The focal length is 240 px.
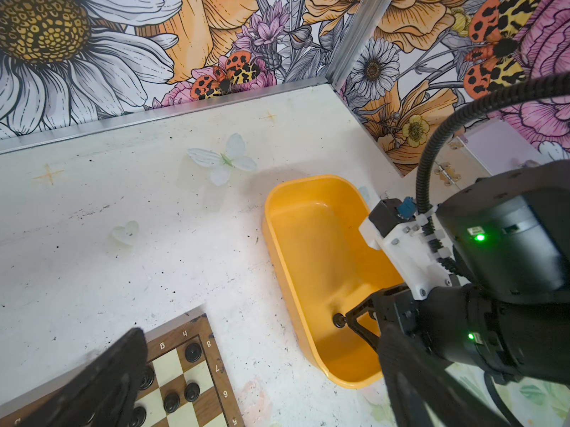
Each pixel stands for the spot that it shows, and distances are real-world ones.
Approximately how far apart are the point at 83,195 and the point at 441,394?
41.2 cm

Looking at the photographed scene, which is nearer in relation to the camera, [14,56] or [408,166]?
[14,56]

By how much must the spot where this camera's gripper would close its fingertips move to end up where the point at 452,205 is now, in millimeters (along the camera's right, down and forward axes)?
(122, -53, 79)

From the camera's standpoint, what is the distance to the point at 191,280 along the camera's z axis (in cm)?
31.6

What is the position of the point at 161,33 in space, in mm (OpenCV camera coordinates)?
(-184, -250, 334)

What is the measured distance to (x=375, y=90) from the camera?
593mm

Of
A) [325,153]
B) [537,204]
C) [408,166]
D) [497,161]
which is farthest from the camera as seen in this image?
[408,166]

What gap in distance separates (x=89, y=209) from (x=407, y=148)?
0.631 metres

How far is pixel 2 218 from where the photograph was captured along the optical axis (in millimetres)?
271

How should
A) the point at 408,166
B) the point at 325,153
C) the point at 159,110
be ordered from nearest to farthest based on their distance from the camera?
the point at 159,110 → the point at 325,153 → the point at 408,166

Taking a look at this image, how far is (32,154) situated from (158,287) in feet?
0.851

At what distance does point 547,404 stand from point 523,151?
365 mm

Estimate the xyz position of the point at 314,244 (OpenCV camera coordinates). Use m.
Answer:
(0.045, 0.046, 0.395)

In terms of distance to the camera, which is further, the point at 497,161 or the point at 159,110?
the point at 159,110

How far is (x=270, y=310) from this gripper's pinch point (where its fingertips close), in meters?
0.251

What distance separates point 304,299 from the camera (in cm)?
35.2

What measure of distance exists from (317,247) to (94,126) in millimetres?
409

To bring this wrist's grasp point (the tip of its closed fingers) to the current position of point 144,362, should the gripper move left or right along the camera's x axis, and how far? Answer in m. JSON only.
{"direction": "left", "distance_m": 0.047}

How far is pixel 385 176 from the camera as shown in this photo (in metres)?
0.522

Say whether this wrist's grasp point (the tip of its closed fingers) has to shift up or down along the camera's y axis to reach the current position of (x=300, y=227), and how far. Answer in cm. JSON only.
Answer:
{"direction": "up", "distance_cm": 2.7}

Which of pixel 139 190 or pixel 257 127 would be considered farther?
pixel 257 127

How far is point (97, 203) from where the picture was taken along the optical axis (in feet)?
1.035

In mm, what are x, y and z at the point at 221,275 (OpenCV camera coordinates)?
(-90, 80, 331)

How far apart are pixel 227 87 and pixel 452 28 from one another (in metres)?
0.423

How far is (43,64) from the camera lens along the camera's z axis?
283 millimetres

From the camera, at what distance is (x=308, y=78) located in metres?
0.608

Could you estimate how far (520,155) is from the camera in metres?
0.389
